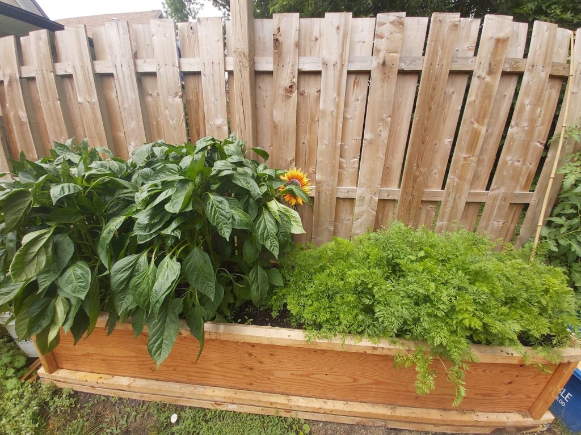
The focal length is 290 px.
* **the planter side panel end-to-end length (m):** 2.11
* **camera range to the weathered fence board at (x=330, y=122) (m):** 1.53
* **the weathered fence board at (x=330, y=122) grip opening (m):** 0.12
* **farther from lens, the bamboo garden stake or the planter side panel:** bamboo garden stake
